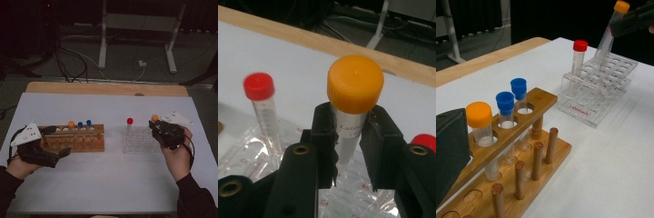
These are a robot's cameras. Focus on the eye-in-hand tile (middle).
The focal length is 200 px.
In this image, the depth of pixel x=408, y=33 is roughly 70.4 in.
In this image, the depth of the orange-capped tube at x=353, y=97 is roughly 2.3 in.
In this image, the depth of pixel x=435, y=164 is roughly 2.4 in.
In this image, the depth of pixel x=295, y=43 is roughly 17.6 in.
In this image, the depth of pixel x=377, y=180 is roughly 3.1 in.
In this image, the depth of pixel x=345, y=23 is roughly 72.5 in.
